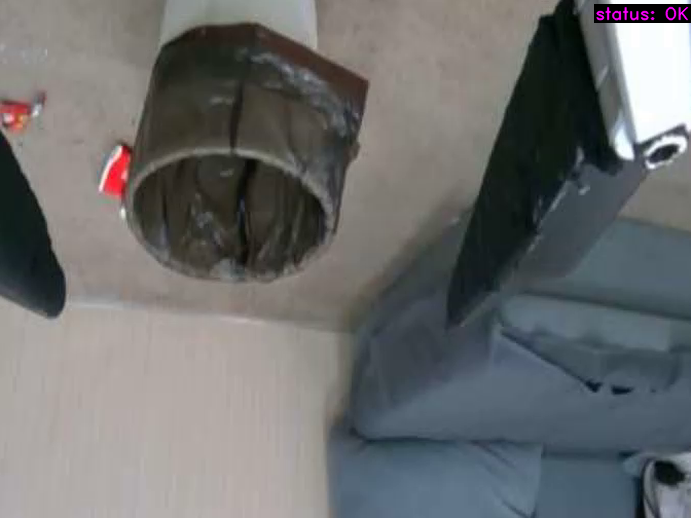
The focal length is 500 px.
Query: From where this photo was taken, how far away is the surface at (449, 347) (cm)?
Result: 105.3
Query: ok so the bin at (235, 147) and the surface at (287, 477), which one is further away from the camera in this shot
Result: surface at (287, 477)
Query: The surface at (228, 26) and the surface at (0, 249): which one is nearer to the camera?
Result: surface at (0, 249)
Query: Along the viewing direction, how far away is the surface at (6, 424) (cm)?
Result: 129.0
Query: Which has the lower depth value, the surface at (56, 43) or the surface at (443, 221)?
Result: surface at (56, 43)
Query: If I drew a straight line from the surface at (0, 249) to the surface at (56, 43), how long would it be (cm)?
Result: 77.4
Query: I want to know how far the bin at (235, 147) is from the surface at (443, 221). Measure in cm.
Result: 76.7
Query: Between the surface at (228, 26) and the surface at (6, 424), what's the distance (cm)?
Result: 124.6
